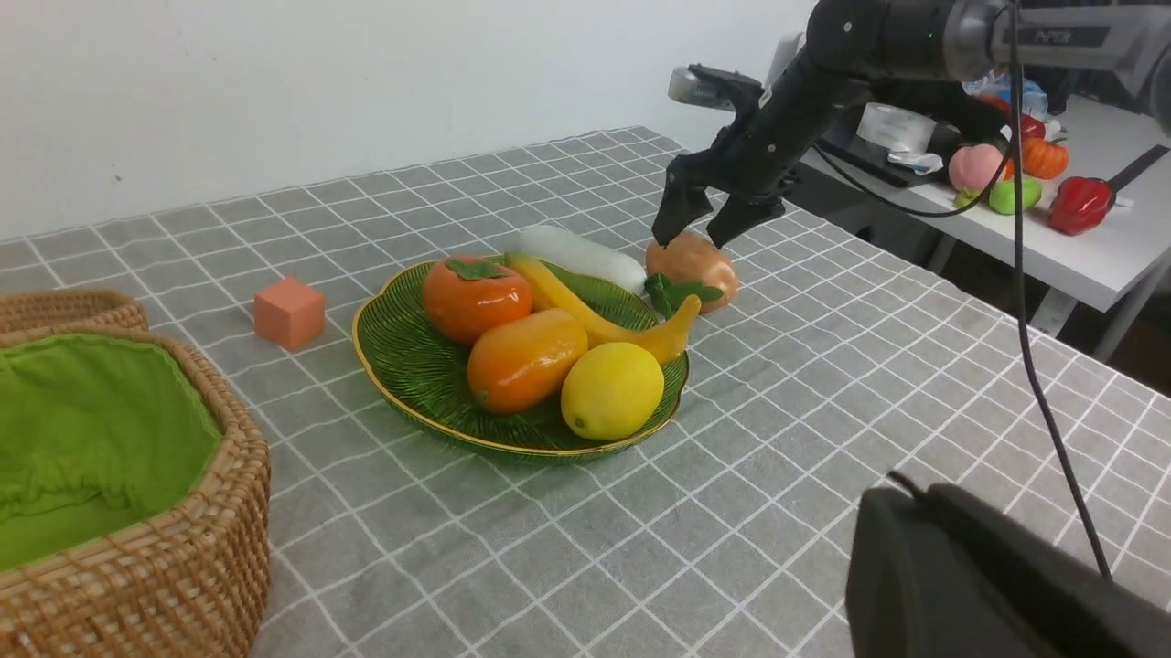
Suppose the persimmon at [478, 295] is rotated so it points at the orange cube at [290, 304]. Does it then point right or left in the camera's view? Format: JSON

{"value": "left"}

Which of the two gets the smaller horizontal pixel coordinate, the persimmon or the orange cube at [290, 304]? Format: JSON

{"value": "the orange cube"}

